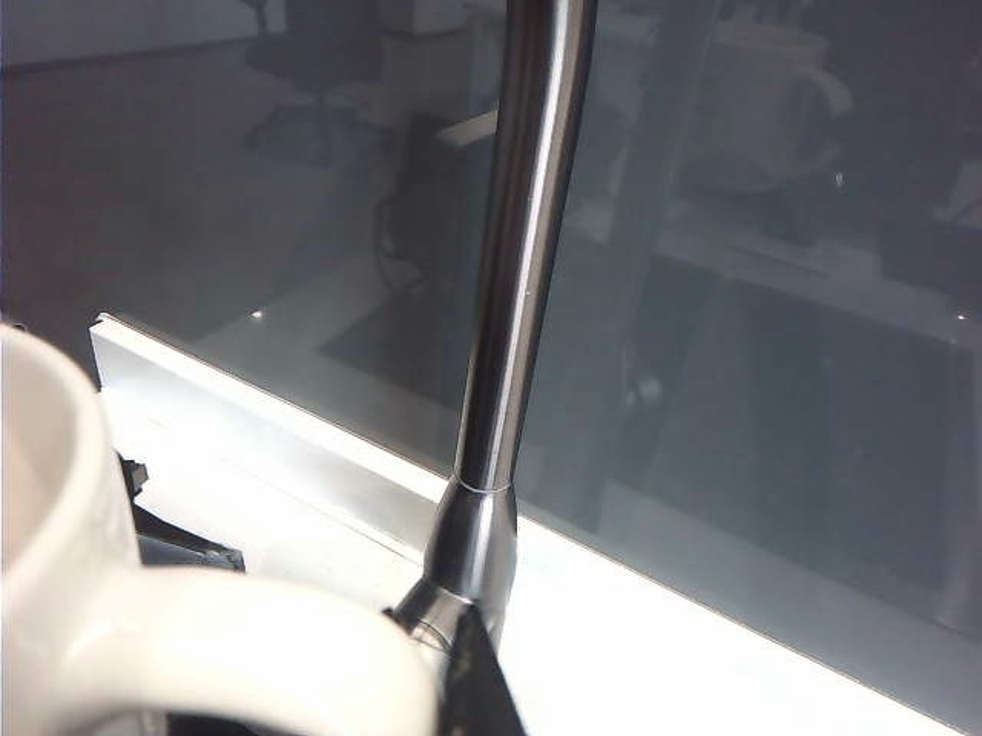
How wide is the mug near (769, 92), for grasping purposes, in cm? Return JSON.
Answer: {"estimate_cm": 4}
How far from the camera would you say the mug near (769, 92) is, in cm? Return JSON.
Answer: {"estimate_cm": 23}
